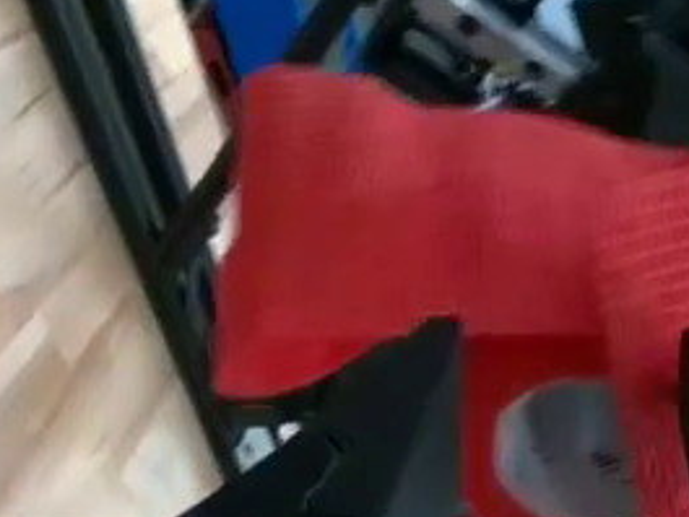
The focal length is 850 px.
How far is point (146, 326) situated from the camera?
61.5cm

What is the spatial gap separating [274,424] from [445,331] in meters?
0.62

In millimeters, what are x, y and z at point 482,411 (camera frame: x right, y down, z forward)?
(21, 23, 125)

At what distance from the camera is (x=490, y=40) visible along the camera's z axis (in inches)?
8.23

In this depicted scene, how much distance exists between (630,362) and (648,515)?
23 mm

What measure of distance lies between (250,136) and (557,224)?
0.05 meters

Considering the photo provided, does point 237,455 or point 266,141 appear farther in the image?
point 237,455

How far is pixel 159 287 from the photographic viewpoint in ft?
2.00

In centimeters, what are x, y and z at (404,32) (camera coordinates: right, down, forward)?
(1.6, -6.1, 22.4)

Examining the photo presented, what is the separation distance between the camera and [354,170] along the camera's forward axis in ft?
0.42

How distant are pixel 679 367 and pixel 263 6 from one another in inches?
76.89

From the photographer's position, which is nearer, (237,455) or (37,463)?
(37,463)

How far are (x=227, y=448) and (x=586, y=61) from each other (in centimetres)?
54.4

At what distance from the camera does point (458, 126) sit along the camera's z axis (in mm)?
130

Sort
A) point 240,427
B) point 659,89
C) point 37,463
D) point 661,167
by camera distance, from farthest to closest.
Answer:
point 240,427 > point 37,463 > point 659,89 > point 661,167

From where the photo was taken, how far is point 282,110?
0.13 meters

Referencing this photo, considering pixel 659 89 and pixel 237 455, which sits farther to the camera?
pixel 237 455

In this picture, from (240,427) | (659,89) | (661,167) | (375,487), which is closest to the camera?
(375,487)

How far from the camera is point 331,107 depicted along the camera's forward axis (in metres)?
0.13

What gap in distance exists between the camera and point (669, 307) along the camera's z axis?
0.353 ft

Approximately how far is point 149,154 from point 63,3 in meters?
0.12

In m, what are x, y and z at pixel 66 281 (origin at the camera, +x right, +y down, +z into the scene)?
(-0.161, 0.013, 0.535)

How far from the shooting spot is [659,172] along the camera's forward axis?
0.375 ft
